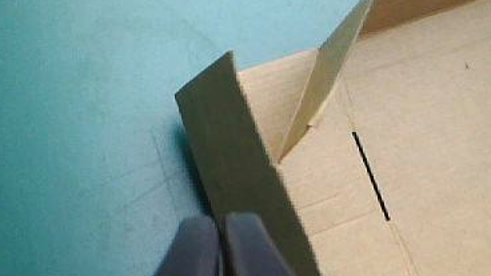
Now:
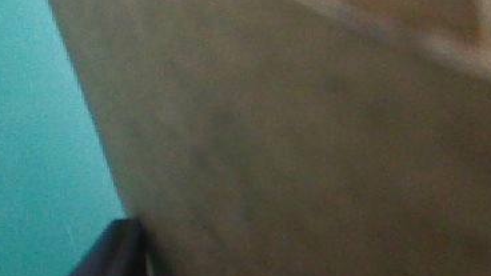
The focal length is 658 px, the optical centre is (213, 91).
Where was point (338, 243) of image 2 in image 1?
on the gripper
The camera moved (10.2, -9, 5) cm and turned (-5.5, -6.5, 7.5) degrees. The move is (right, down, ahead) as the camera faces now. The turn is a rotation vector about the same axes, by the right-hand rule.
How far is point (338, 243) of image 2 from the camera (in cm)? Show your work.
In image 1: it moves with the camera, so can't triangulate
Estimated depth ≈ 5.5 cm
